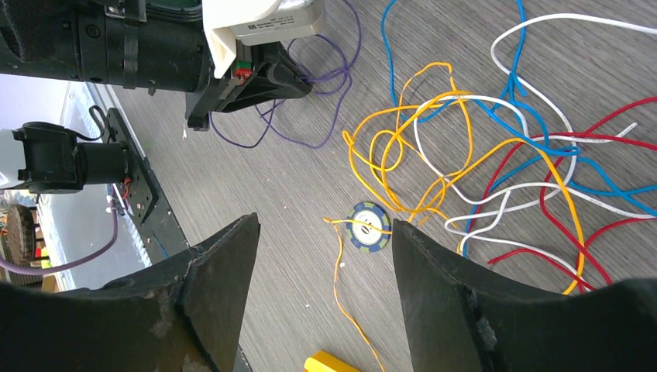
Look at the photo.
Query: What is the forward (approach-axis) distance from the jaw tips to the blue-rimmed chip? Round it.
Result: 6 cm.
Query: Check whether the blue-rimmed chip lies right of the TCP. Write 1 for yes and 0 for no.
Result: 1
